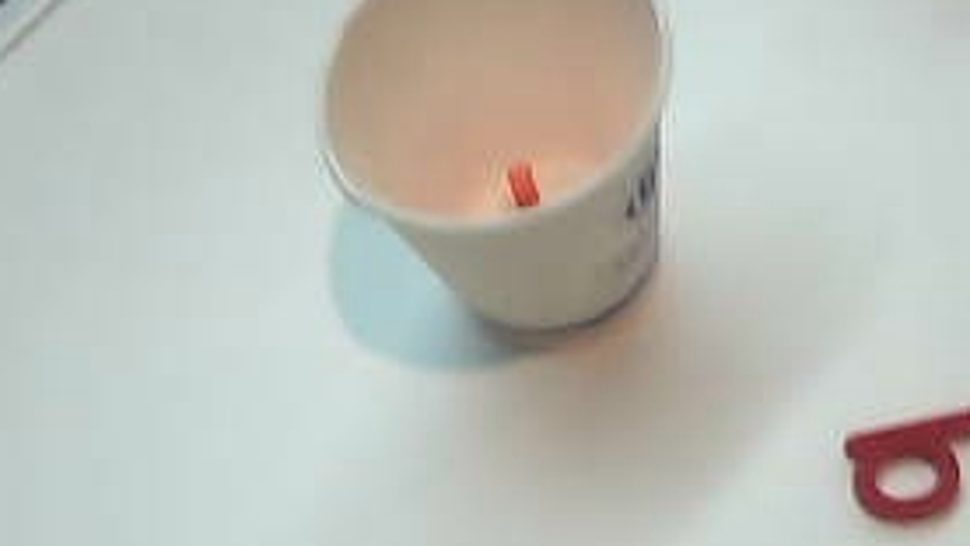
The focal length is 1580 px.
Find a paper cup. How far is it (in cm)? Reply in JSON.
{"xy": [492, 127], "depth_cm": 38.0}
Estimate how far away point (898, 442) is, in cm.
36.2
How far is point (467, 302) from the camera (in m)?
0.380
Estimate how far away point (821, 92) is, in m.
0.403
